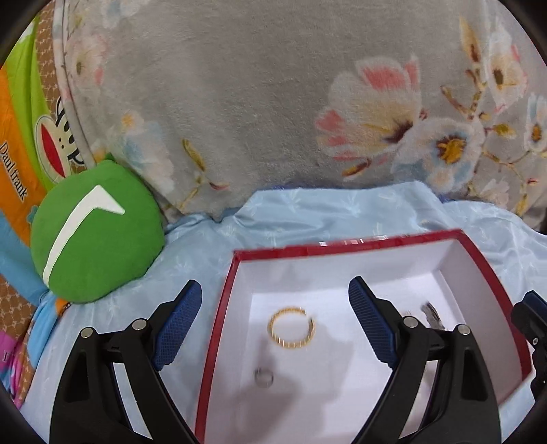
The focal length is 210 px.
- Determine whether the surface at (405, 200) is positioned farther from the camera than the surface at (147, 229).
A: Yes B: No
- B: No
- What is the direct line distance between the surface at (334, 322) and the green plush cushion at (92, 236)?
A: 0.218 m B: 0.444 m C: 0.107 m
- B: 0.444 m
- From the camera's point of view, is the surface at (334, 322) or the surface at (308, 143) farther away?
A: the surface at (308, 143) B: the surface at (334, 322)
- A: the surface at (308, 143)
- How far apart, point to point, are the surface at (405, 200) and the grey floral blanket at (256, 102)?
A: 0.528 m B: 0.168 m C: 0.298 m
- C: 0.298 m
